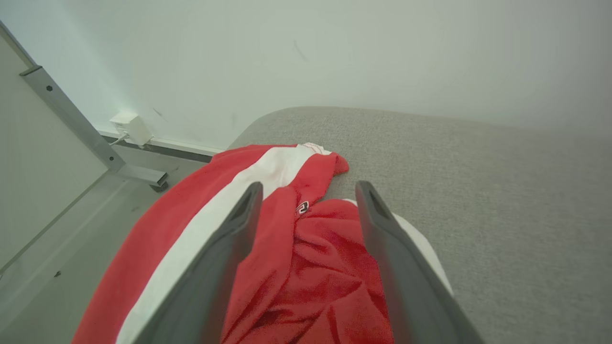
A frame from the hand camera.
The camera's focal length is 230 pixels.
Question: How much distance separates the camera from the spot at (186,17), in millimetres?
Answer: 409 mm

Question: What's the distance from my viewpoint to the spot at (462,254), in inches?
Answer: 5.9 in

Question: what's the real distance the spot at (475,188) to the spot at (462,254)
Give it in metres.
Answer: 0.068 m

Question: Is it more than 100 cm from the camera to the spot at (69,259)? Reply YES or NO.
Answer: NO

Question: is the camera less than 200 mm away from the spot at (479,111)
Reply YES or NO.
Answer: NO

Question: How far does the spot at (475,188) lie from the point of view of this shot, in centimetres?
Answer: 18.7 cm

